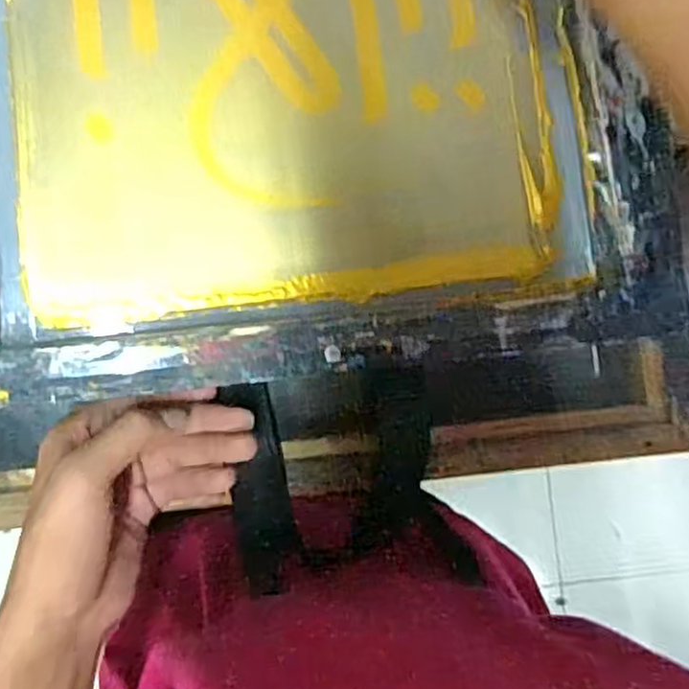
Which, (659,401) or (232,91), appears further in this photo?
(659,401)

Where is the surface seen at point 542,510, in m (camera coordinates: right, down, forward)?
(0.379, 0.310, 1.538)

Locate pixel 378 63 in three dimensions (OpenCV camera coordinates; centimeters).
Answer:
(2.0, -17.0, 40.0)

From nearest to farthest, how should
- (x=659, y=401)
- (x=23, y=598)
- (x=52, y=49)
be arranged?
(x=23, y=598)
(x=52, y=49)
(x=659, y=401)

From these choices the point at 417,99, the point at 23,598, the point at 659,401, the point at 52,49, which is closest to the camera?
the point at 23,598

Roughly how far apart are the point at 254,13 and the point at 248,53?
2.4 centimetres

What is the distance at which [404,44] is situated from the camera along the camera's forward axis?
40.2 centimetres

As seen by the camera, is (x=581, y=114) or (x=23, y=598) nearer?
(x=23, y=598)

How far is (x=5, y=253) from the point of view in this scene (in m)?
0.365

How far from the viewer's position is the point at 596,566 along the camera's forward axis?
1.585 metres

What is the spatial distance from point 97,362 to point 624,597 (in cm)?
148.9

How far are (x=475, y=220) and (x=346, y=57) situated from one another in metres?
0.124

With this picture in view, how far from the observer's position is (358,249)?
0.405 metres

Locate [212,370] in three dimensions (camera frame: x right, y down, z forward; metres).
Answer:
(-0.071, 0.011, 0.364)

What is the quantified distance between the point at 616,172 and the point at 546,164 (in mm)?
39

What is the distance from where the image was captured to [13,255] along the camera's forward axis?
1.205ft

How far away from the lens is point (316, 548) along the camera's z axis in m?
0.446

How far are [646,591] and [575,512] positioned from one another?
0.665 ft

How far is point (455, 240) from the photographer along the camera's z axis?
416 mm

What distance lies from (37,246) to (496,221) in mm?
267

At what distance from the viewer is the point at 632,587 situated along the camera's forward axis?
158.9cm

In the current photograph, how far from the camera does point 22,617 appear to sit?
0.317 metres
